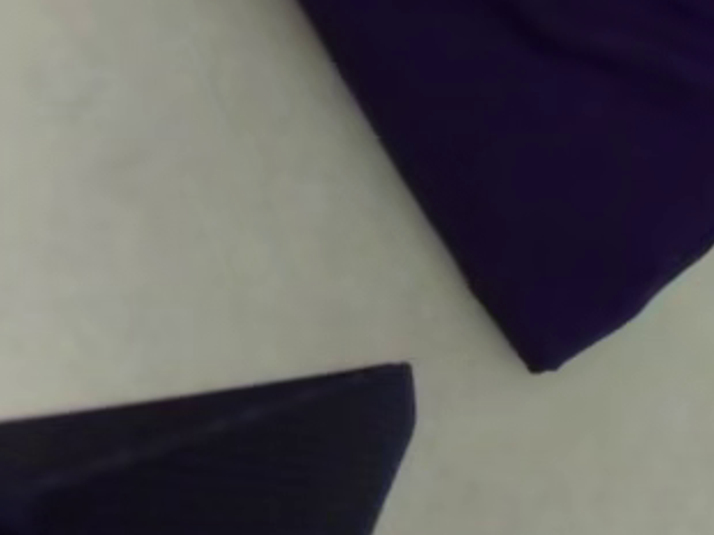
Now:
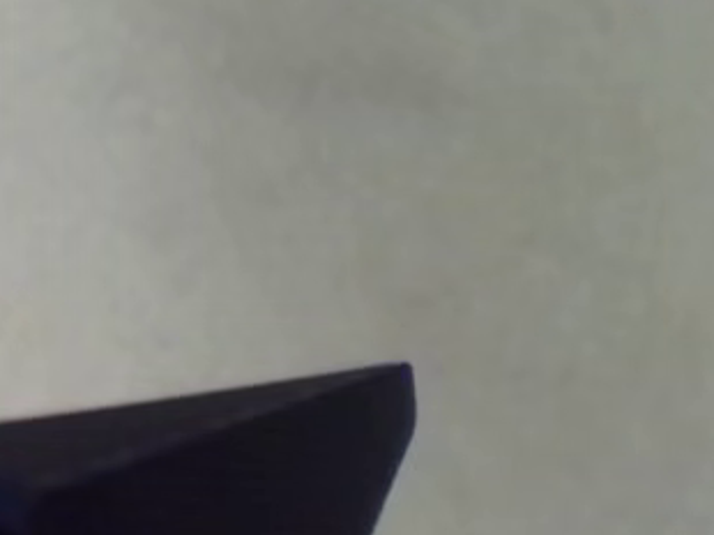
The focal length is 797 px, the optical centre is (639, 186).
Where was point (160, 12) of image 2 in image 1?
[18, 252]
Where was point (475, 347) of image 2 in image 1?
hidden
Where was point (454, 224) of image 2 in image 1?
hidden
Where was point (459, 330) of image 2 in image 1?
hidden
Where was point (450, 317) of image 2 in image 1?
hidden
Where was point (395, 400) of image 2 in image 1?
on the gripper
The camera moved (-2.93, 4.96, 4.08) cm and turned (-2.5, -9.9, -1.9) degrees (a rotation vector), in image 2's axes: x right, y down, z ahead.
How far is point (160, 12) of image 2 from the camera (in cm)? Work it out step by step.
Same point in image 1: (18, 252)
Lens distortion: too large to triangulate
Estimated depth ≈ 17.3 cm
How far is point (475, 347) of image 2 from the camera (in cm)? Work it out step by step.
Same point in image 1: hidden, so can't triangulate
Estimated depth ≈ 20.7 cm
